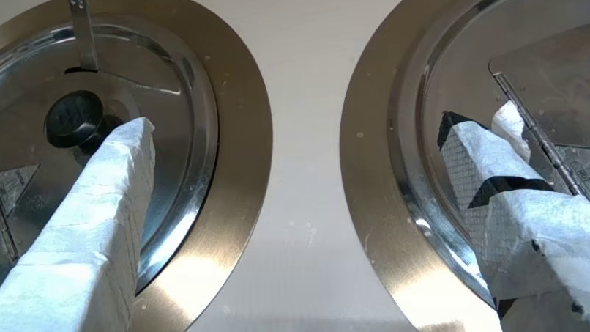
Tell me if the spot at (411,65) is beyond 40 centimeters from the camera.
no
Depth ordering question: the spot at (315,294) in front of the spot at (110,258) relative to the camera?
no
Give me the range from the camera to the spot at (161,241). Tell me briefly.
About 26.7 centimeters from the camera.
